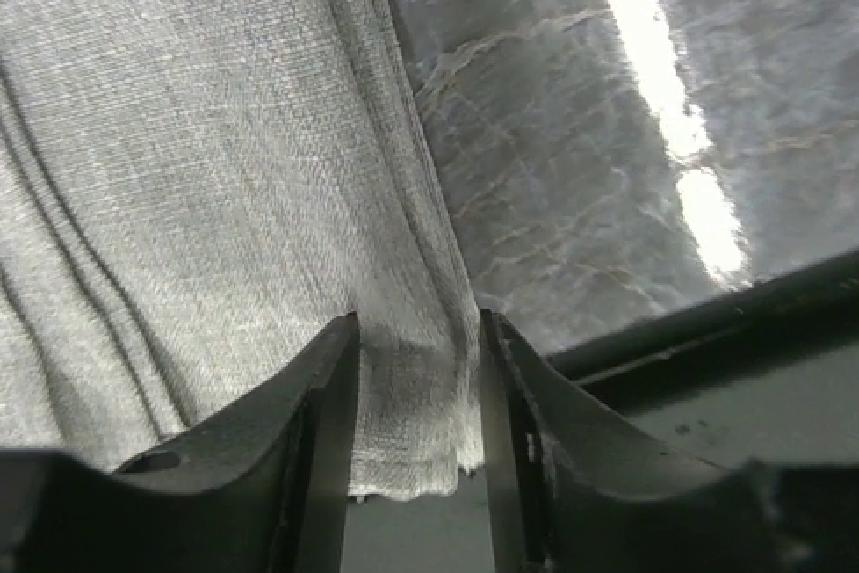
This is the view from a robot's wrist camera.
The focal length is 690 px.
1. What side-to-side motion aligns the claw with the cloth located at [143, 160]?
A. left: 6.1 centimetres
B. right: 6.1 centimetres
A
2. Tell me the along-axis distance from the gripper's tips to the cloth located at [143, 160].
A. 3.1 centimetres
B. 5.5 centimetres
A
